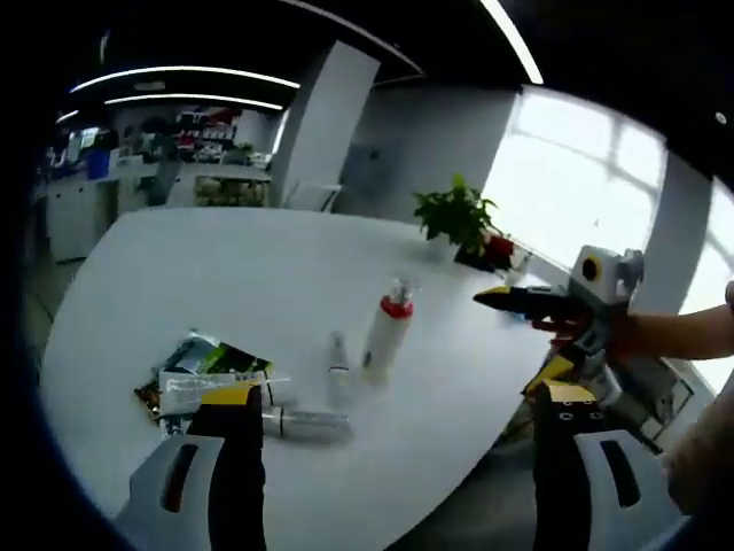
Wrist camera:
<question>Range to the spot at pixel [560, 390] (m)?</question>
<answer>Close to 0.080m.</answer>
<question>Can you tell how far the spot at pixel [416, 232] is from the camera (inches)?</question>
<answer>It's 59.2in away.</answer>
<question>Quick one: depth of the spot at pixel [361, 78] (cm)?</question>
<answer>Looks like 206.9cm.</answer>
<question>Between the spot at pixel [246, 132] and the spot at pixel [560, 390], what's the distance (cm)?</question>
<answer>Close to 646.7cm.</answer>
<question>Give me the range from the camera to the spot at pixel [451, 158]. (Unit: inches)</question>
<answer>Close to 94.1in.</answer>
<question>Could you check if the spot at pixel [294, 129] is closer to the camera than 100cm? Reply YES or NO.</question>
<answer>NO</answer>
